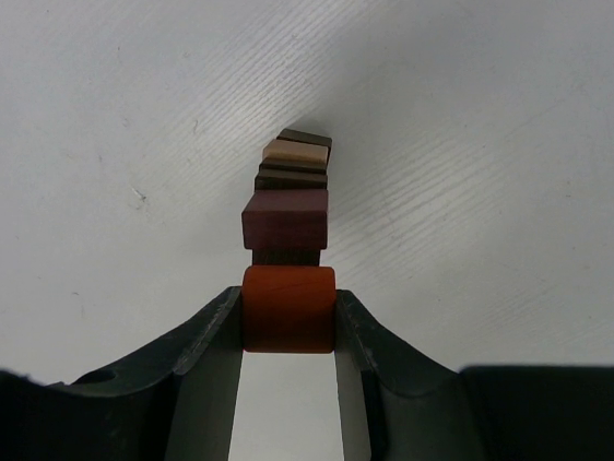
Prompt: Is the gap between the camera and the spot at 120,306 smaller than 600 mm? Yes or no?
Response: Yes

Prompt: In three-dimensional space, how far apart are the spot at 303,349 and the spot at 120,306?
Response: 215 mm

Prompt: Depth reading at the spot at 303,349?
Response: 140 mm

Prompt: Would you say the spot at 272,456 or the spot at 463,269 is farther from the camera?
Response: The spot at 272,456

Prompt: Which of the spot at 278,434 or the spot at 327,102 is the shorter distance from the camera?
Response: The spot at 327,102

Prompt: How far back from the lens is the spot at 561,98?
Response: 236 mm

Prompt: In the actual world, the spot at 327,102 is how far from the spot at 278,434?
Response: 261 mm

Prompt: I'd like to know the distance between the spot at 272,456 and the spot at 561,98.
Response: 334 mm

